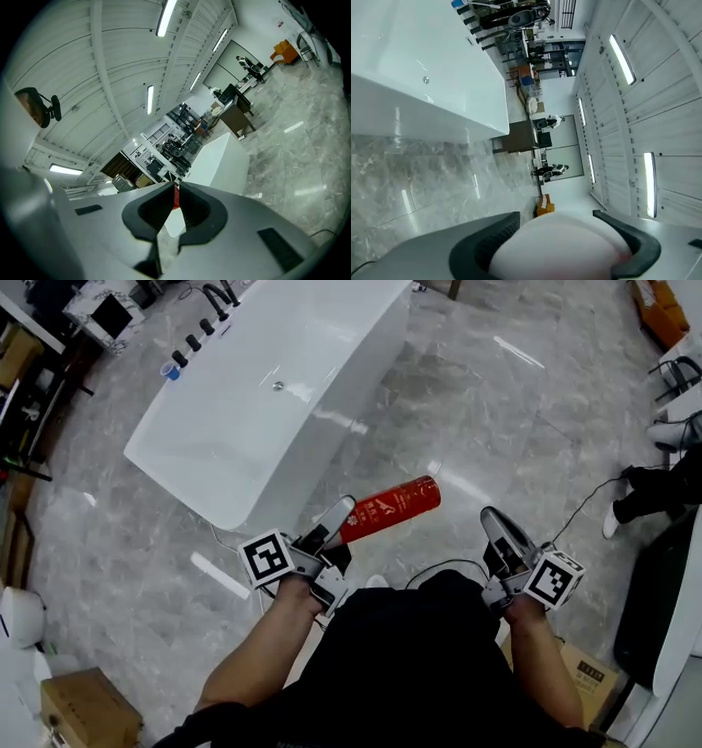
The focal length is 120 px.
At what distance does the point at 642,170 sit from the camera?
5.616ft

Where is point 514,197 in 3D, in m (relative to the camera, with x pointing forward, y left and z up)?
(2.559, 0.315, -1.273)

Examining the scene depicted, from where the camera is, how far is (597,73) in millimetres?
3134

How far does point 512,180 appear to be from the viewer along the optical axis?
271.3cm

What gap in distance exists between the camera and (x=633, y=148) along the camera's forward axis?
77.11 inches

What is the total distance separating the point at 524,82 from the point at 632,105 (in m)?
3.249

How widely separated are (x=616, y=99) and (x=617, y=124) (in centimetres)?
68.3

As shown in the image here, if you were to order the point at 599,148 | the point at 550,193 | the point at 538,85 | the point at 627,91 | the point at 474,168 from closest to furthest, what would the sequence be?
the point at 474,168 → the point at 627,91 → the point at 599,148 → the point at 550,193 → the point at 538,85

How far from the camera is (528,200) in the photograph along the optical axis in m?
3.548

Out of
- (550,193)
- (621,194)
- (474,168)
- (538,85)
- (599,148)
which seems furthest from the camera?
(538,85)

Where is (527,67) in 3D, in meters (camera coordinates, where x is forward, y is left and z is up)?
(3.906, 0.045, 2.504)

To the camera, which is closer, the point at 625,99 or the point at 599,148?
the point at 625,99

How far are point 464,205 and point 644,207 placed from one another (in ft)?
11.111

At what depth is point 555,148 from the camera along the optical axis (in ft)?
16.266

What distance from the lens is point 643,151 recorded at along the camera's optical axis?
5.439ft

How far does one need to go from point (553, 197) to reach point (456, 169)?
14.845 feet

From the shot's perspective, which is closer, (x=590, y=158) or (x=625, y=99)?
(x=625, y=99)

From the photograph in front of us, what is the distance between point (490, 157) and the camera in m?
1.999

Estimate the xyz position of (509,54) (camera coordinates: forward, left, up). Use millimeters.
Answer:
(3582, 650, 2750)

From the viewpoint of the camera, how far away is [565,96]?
4941 mm

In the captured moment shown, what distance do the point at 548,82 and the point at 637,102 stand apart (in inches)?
164.78

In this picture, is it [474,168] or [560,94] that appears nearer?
[474,168]

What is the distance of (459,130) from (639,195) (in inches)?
136.41
